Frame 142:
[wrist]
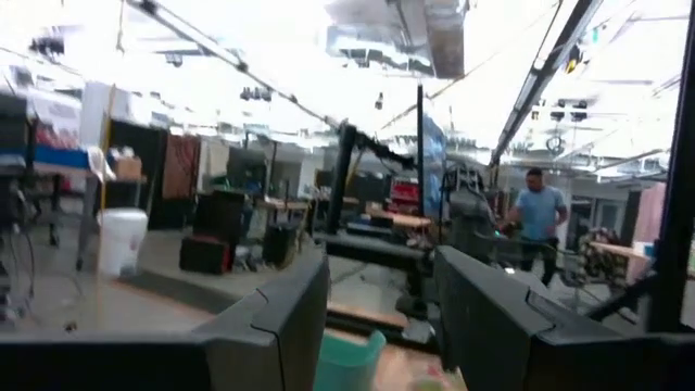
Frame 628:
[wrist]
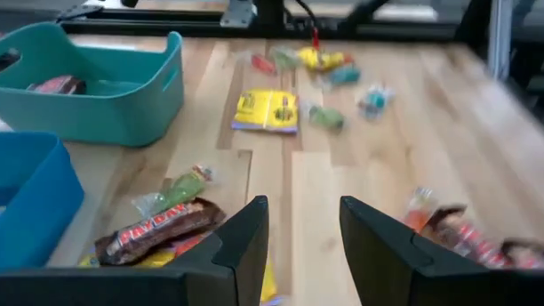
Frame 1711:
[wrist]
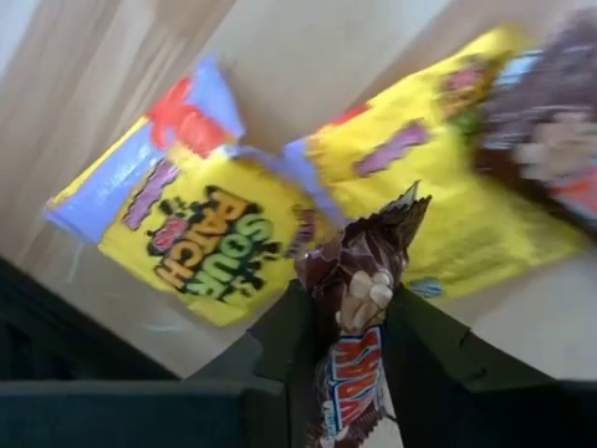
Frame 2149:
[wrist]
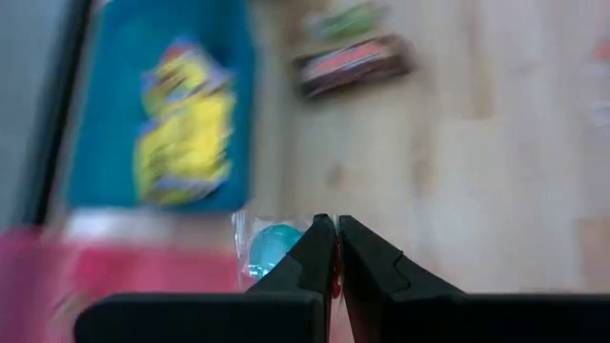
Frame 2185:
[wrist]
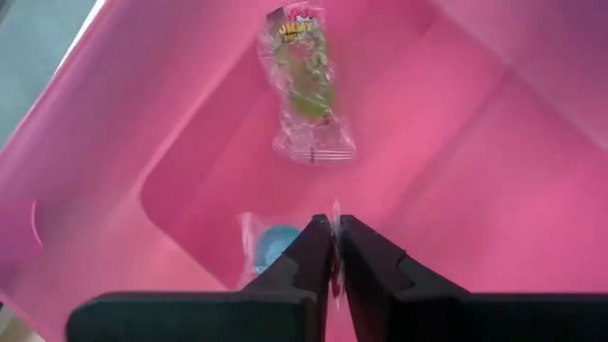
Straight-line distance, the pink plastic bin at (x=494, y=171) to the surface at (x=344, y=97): 0.08 m.
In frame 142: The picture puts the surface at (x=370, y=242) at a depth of 1.20 m.
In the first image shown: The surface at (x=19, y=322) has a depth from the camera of 2.33 m.
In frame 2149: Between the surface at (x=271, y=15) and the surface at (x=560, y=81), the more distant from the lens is the surface at (x=271, y=15).
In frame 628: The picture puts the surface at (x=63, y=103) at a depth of 0.27 m.
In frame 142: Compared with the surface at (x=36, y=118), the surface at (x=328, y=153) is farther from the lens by 2.72 m.
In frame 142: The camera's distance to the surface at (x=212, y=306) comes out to 3.10 m.
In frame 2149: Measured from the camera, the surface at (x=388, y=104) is 0.26 m away.
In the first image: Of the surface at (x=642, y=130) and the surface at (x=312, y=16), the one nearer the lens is the surface at (x=312, y=16).
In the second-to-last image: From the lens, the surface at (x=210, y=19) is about 0.28 m away.
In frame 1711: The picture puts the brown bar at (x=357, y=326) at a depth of 0.09 m.
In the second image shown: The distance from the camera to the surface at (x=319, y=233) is 0.25 m.
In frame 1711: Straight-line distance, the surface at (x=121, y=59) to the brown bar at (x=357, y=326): 0.11 m.
